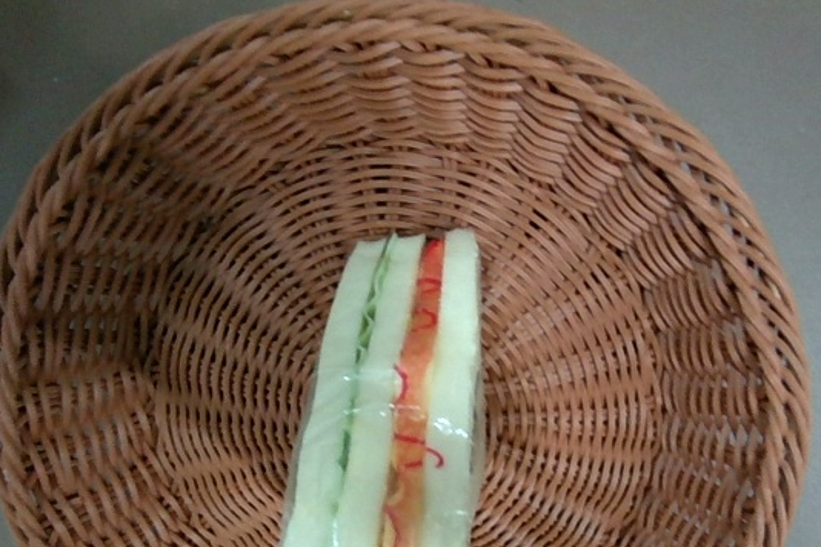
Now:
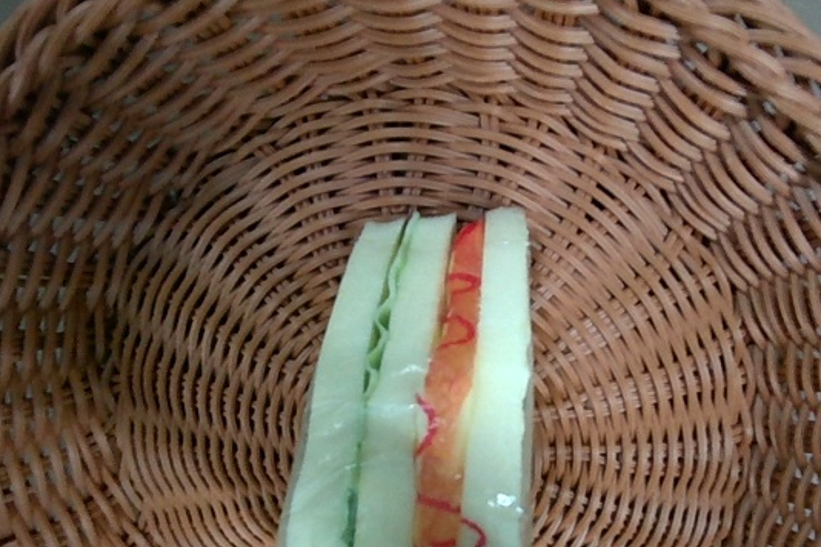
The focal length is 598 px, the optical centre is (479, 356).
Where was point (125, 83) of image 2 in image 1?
[177, 141]
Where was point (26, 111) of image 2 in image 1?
[106, 163]
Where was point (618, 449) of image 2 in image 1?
[556, 414]
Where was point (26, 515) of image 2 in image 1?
[87, 477]
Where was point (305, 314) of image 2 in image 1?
[309, 313]
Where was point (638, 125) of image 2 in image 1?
[560, 166]
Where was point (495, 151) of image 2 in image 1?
[455, 185]
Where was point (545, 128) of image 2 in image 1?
[492, 167]
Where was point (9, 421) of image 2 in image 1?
[75, 401]
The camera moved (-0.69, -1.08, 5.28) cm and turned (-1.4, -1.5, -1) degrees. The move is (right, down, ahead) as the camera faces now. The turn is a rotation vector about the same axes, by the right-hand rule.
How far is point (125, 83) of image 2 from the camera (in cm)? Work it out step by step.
Same point in image 1: (177, 141)
Lens distortion: small
With the camera's turn undone = (177, 141) rotated by (1.4, 1.5, 1) degrees = (198, 122)
Disparity in x = 198 - 125 = 73 px
Pixels from centre = 198 - 479 = -281 px
Depth = (focal length · move right - pixels from centre · move ahead) / disparity = (598 · (-0.69) - (-281) · 5.28) / 73 = (-412.62 - (-1483.68)) / 73 = 1071.06 / 73 = 14.7 cm
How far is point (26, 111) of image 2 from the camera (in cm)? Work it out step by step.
Same point in image 1: (106, 163)
Lens distortion: small
With the camera's turn undone = (106, 163) rotated by (1.4, 1.5, 1) degrees = (128, 144)
Disparity in x = 128 - 26 = 102 px
Pixels from centre = 128 - 479 = -351 px
Depth = (focal length · move right - pixels from centre · move ahead) / disparity = (598 · (-0.69) - (-351) · 5.28) / 102 = (-412.62 - (-1853.28)) / 102 = 1440.66 / 102 = 14.1 cm
